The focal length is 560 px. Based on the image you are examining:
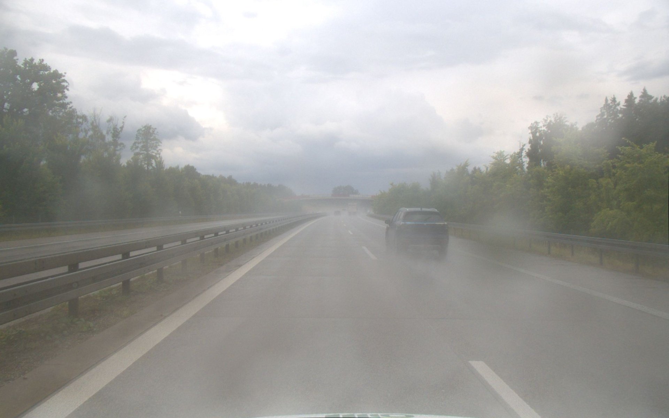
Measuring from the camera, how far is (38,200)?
35274 mm

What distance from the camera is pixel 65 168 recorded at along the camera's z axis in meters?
40.9

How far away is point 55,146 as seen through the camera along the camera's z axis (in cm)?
4057

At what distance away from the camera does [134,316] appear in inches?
313

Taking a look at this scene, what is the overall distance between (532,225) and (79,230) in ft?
88.9

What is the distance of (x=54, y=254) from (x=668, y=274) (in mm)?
13863

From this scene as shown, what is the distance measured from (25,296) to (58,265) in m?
0.58

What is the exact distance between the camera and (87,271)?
7038mm

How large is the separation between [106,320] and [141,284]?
14.3 ft

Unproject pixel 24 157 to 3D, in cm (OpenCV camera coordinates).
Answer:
(-1937, -281, 3451)

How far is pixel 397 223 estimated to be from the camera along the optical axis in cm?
1655

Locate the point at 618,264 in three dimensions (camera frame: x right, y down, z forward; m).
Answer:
(9.11, 1.82, 18.37)

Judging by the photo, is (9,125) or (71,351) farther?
(9,125)

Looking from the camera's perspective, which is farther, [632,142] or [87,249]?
[632,142]

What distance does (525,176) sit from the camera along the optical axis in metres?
33.6

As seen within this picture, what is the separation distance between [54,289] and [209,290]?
3.95m

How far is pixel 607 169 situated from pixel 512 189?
453 inches

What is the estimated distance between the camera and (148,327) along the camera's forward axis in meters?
7.06

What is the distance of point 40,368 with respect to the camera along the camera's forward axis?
5.41 meters

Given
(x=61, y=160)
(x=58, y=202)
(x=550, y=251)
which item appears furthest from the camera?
(x=61, y=160)

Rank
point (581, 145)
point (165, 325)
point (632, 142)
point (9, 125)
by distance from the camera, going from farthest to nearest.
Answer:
point (9, 125) → point (581, 145) → point (632, 142) → point (165, 325)

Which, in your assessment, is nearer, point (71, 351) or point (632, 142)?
point (71, 351)

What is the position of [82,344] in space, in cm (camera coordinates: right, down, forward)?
(-299, 153, 652)
